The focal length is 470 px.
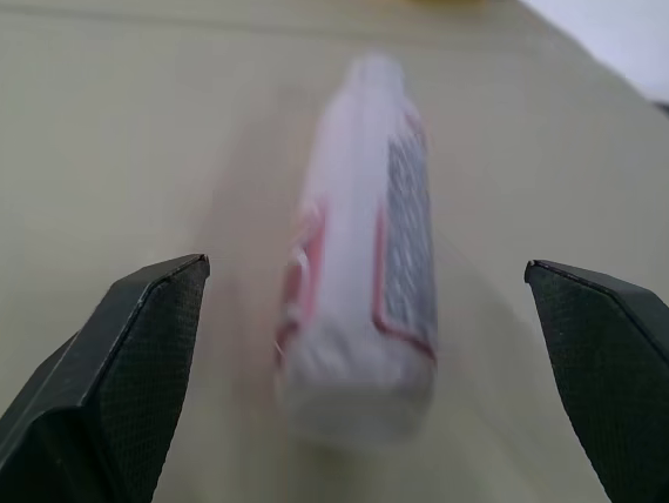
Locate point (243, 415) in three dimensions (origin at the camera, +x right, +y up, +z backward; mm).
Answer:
(-18, -33, -94)

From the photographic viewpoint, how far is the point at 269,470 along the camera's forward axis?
0.091 meters

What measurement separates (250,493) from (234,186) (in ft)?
0.304

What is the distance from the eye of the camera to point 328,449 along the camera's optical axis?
97mm

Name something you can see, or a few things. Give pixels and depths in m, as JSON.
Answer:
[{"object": "white tube", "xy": [360, 282], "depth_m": 0.093}]

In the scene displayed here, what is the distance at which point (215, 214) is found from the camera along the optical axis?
13.8 cm

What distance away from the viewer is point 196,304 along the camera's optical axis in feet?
0.298

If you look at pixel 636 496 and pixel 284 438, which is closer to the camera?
pixel 636 496

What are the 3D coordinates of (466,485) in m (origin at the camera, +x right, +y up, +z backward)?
(0.026, -0.046, -0.092)

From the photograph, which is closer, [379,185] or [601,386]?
[601,386]

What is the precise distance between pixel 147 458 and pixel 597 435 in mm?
70

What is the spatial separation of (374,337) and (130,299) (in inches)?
1.74

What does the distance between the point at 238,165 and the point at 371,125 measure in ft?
0.167

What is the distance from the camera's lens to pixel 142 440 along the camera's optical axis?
0.065 metres

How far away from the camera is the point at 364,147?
0.124 metres

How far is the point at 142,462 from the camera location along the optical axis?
0.065 metres

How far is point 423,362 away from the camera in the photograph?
92 mm

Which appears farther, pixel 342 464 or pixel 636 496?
pixel 342 464
